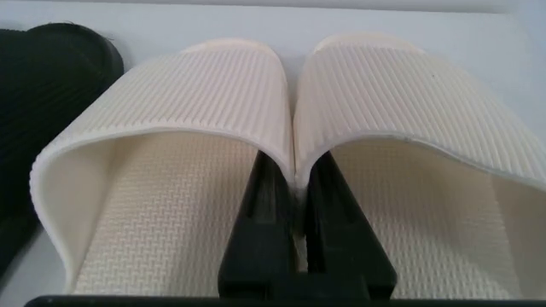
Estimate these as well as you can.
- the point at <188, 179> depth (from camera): 154 mm
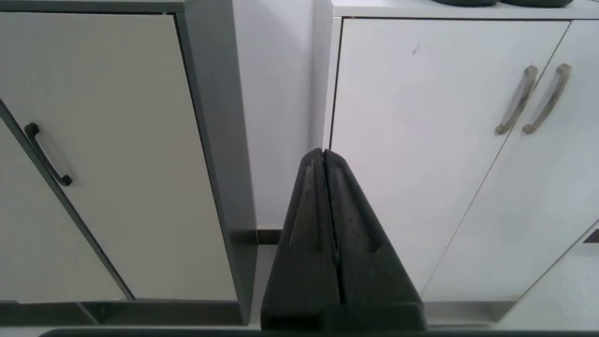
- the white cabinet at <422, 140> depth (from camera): 461 mm
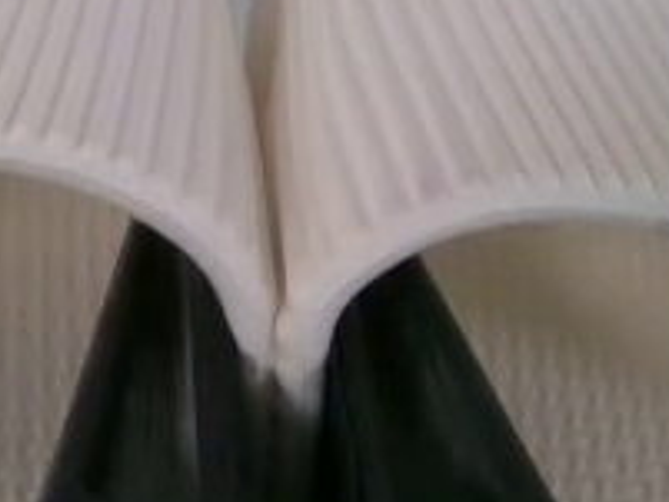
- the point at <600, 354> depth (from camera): 156 mm
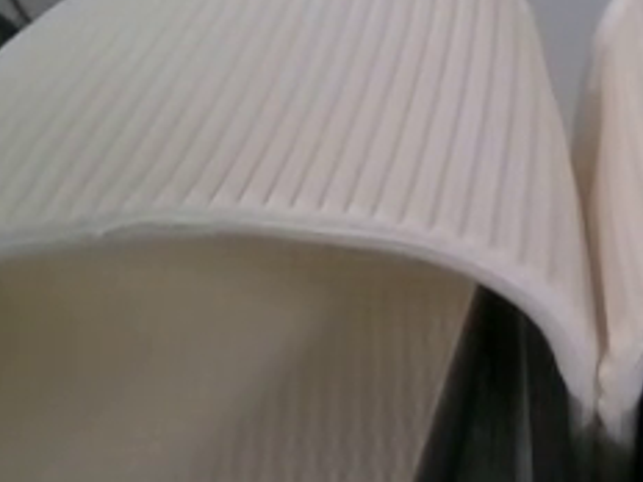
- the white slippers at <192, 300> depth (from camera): 162 mm
